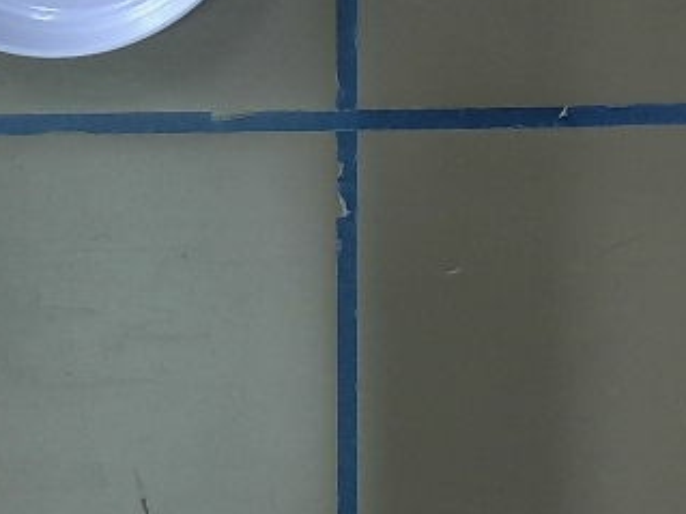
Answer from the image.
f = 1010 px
### How far away from the viewer does the spot at pixel x=37, y=203 sit?
48.6 cm, roughly.

### What is the distance between the spot at pixel x=456, y=84 and the spot at pixel x=37, y=203, measured point to point?
About 21.1 cm, straight-line.

### For this image, determine the depth of the spot at pixel x=456, y=84.
The depth is 47.6 cm.

### distance the spot at pixel x=407, y=508 and the spot at pixel x=162, y=403
Close to 13.8 cm.

